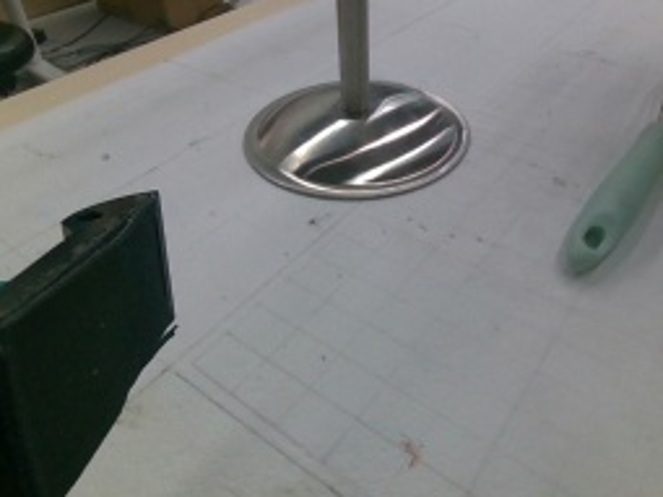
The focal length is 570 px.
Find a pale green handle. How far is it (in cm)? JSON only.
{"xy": [601, 222], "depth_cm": 27.1}
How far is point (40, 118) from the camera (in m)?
0.396
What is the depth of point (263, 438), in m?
0.202
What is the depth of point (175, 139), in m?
0.372
